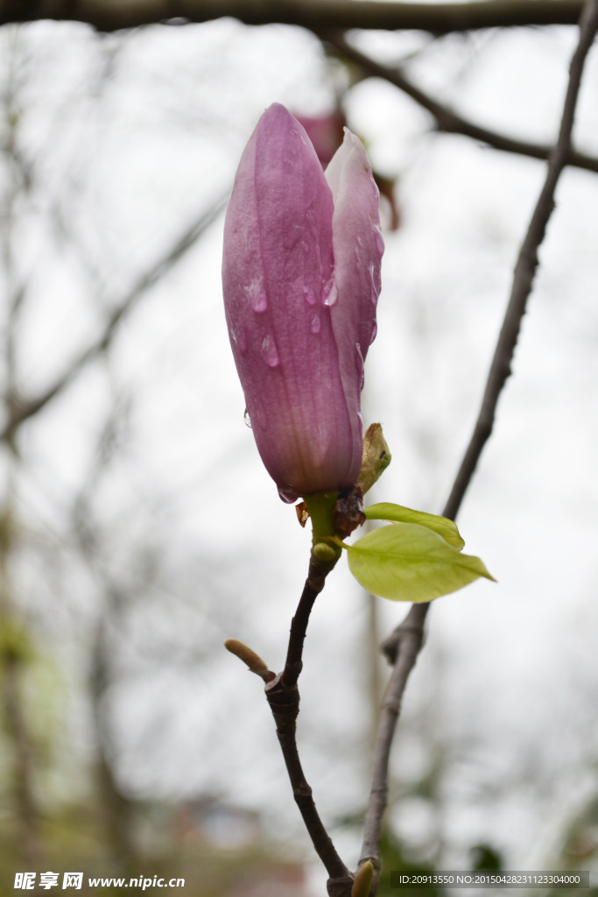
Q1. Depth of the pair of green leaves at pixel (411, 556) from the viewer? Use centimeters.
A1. 20.6 centimeters

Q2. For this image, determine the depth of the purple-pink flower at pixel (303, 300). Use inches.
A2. 8.2 inches

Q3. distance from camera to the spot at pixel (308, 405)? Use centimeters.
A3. 21.0 centimeters

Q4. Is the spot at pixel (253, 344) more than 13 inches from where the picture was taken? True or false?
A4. false

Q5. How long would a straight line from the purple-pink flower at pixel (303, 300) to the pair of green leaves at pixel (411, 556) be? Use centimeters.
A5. 5.5 centimeters

